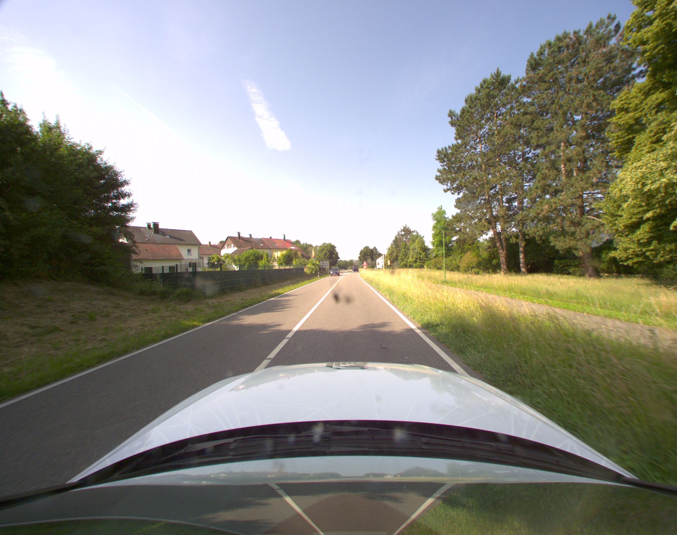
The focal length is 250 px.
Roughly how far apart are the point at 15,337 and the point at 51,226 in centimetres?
479

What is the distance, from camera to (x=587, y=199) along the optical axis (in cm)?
1890

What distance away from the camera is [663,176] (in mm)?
8388

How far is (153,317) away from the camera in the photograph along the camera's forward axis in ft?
28.2

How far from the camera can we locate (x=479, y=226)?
79.4 ft

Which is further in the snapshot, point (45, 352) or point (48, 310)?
point (48, 310)

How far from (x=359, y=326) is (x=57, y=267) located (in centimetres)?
1125

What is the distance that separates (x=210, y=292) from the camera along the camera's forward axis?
513 inches

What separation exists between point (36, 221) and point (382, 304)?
39.7 ft

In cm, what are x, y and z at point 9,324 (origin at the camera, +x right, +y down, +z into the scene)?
(-831, 144, 630)

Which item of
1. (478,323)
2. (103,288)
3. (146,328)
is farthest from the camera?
(103,288)

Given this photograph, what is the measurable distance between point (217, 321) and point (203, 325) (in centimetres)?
39

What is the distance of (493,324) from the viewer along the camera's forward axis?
4024 mm

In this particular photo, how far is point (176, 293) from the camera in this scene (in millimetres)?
11783

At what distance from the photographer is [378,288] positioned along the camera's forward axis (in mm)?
18353

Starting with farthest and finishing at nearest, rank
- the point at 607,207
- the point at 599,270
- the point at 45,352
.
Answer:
the point at 599,270
the point at 607,207
the point at 45,352

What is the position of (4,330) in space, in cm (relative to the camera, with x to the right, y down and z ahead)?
(-800, 151, 598)

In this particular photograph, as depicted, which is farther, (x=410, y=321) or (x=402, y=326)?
(x=410, y=321)

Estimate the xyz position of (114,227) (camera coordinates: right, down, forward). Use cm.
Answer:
(-1036, -171, 1146)

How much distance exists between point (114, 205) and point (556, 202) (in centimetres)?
2840

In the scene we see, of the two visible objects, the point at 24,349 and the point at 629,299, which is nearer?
the point at 24,349

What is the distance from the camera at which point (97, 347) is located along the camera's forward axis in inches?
220

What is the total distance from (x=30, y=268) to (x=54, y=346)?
5167 millimetres
